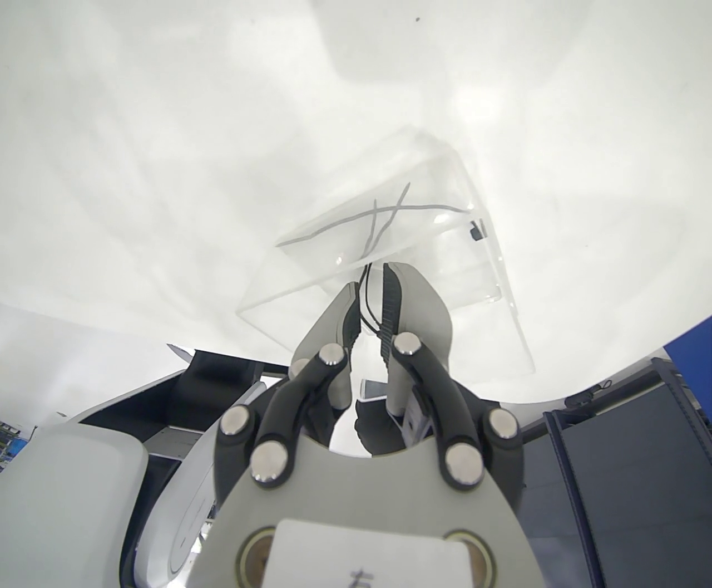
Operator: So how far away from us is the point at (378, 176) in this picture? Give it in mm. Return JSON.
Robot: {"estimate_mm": 98}
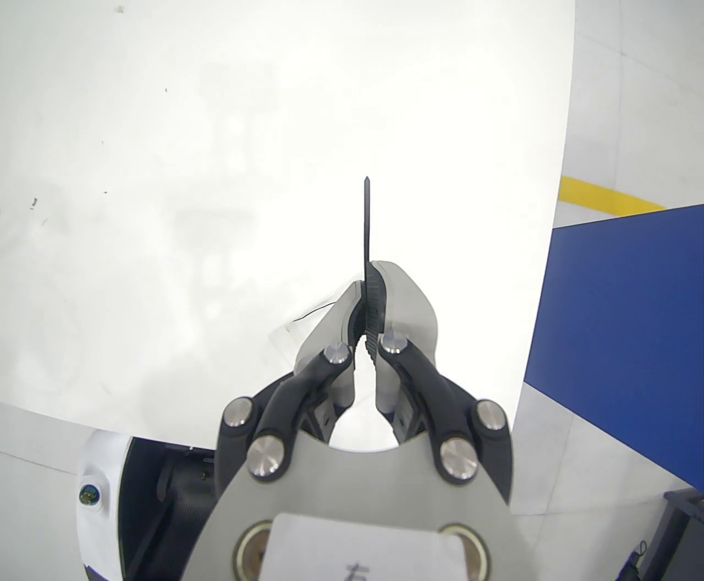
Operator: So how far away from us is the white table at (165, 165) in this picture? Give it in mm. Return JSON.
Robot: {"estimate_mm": 226}
